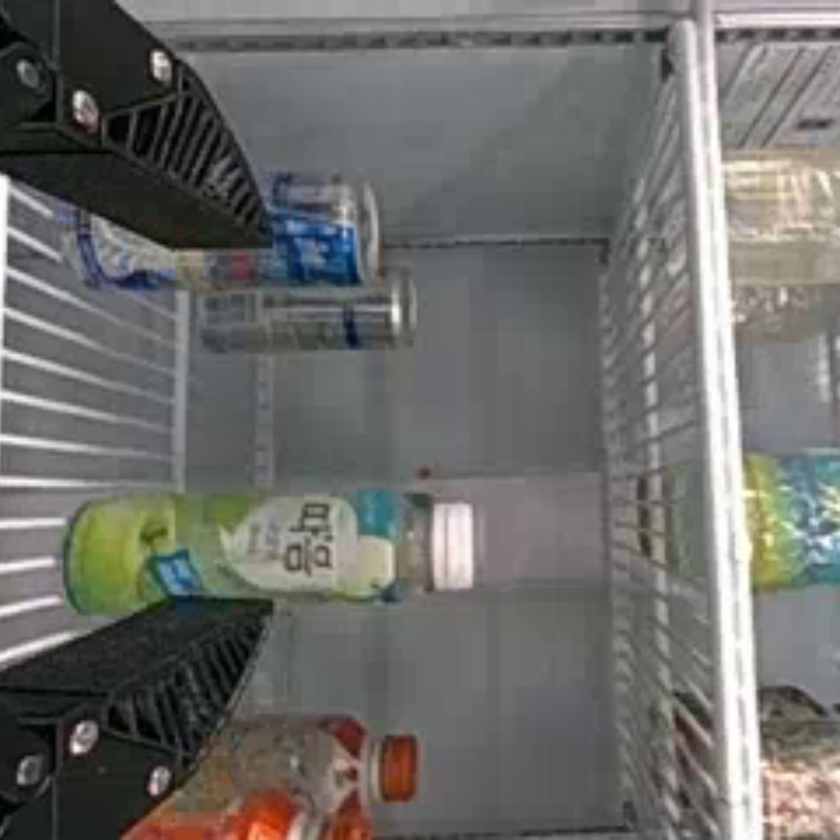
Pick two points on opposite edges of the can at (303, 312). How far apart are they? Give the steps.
Physical size ≈ 13.1 cm
Edge pixels: (200, 316), (413, 309)
Apparent size = sqrt((413 - 200)^2 + (316 - 309)^2) = 213 px
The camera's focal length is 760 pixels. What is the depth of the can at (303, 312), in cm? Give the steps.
Depth = focal length * physical size / apparent size = 760 * 13.1 / 213 = 46.7 cm
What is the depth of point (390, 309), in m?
0.471
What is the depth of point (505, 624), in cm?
62.3
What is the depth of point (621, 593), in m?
0.585
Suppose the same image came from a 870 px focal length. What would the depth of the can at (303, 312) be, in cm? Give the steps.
Depth = focal length * physical size / apparent size = 870 * 13.1 / 213 = 53.5 cm
